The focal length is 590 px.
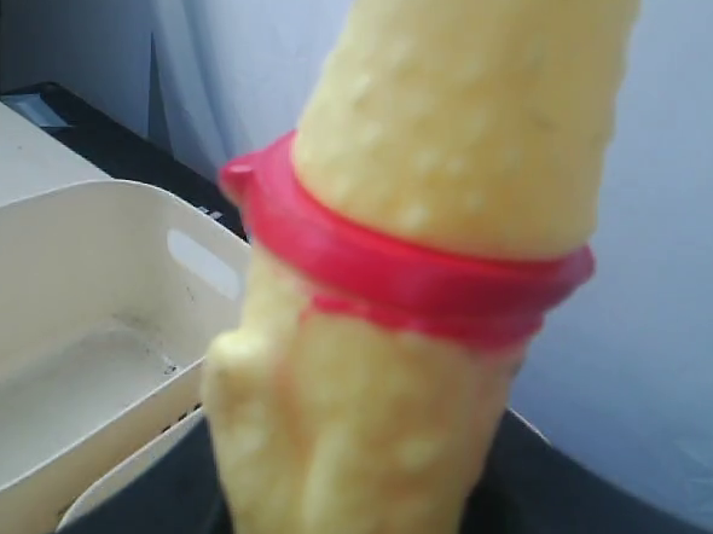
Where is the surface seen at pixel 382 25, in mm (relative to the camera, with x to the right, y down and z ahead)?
(3, -25, 62)

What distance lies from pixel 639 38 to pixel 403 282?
459 mm

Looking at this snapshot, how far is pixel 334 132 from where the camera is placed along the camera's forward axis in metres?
0.065

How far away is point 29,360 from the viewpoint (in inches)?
18.05

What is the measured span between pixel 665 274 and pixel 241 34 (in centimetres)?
53.2

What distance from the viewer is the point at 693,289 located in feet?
1.602

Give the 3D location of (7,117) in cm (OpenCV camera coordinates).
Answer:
(-43.5, -18.7, 73.6)

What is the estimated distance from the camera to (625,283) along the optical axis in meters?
0.517

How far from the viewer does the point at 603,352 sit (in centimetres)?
55.7

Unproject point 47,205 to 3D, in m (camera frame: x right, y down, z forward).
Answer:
(-0.207, -0.041, 0.398)

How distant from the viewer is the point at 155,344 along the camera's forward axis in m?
0.487

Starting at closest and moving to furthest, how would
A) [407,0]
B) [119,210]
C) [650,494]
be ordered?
[407,0]
[119,210]
[650,494]

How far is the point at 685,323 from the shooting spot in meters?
0.502

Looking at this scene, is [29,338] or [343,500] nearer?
[343,500]

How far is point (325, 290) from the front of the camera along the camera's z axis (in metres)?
0.064

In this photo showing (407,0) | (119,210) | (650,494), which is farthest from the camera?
(650,494)

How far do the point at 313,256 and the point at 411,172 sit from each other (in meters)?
0.014

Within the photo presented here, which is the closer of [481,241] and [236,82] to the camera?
[481,241]

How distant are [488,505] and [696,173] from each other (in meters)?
0.459

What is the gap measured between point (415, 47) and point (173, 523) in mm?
55

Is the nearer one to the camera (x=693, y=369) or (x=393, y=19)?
(x=393, y=19)

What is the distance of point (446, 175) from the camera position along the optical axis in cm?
6.2

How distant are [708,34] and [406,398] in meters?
0.456
